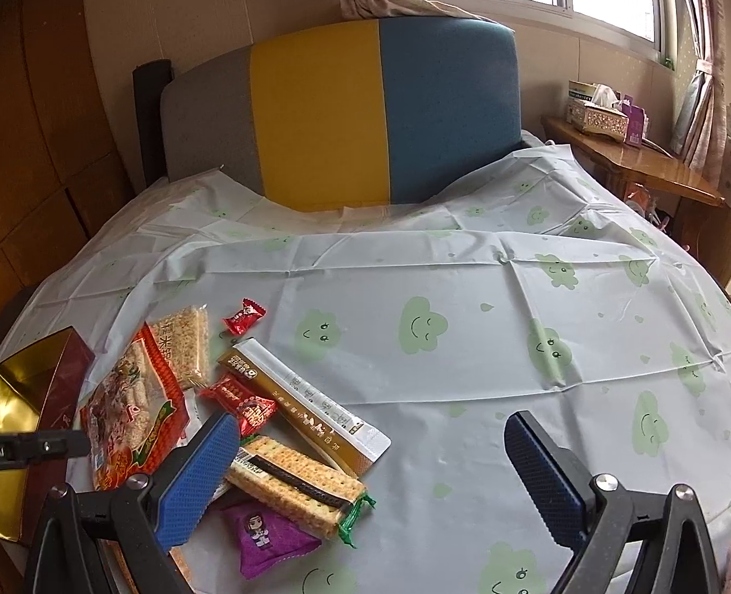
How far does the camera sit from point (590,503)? About 5.2 cm from the camera.
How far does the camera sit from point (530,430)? About 8.6 cm from the camera.
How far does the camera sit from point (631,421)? About 18.9 cm from the camera.
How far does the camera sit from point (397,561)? About 15.1 cm from the camera.
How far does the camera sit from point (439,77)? About 68.8 cm from the camera.
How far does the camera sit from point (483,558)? About 14.4 cm from the camera.
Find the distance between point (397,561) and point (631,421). Best guess: 21.6 cm.
